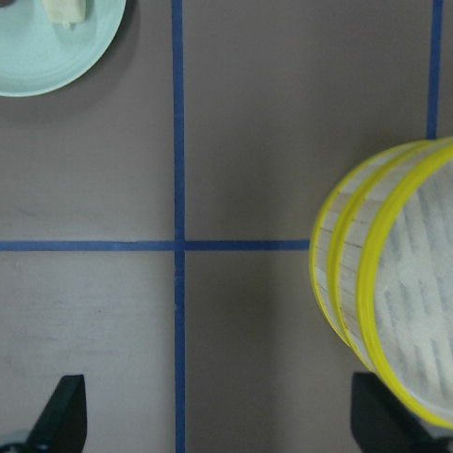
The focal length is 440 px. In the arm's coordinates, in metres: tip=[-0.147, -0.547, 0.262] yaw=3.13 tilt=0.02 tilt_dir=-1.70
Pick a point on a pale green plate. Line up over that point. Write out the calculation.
Pale green plate: at (6, 51)
Spot straight below the gripper: (194, 264)
Error right in the image ≈ -0.172 m
Error up in the image ≈ 0.202 m
Image right, in the arm's axes = (cos(yaw), sin(yaw)) = (cos(3.13), sin(3.13)) = (-1.000, 0.012)
Image up, in the arm's axes = (-sin(yaw), cos(yaw)) = (-0.012, -1.000)
Move = error right · image right + error up · image up = -0.172 · (-1.000, 0.012) + 0.202 · (-0.012, -1.000) = (0.170, -0.204) m
New position = tip + move = (-0.147, -0.547) + (0.170, -0.204) = (0.023, -0.751) m
Distance to move = √(0.170² + (-0.204)²) = 0.266 m
Already lined up (within 0.02 m)? 0.266 ≥ 0.02, so no
